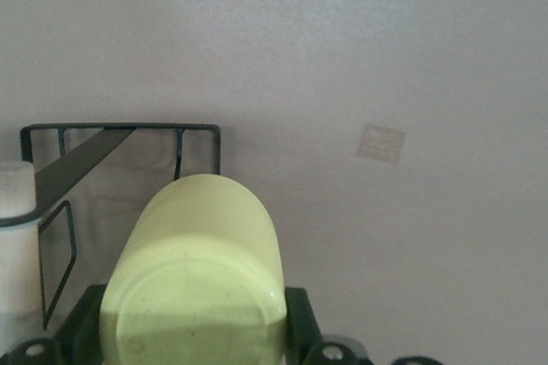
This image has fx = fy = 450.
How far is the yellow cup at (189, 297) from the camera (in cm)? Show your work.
Actual size ≈ 5.7 cm
Edge pixels: (103, 297), (284, 297)
Apparent size = 284 - 103 = 181 px
Distance from the camera = focal length * actual size / apparent size = 450 * 5.7 / 181 = 14.2 cm
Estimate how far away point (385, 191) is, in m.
0.311
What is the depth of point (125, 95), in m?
0.296
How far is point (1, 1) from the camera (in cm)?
28.3
